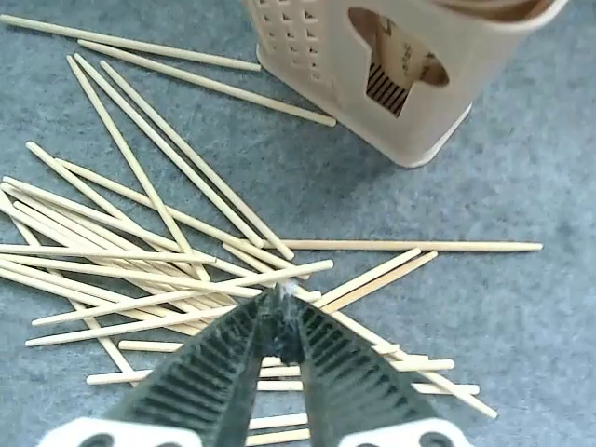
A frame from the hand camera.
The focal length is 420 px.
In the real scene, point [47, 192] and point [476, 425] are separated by 30.7 centimetres, point to point.
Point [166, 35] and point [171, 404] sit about 28.7 centimetres from each other.
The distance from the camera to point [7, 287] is 28.0 centimetres.
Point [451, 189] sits 27.4 centimetres from the camera.
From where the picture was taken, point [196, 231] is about 27.8 centimetres away.
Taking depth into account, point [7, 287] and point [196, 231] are 13.2 centimetres apart.
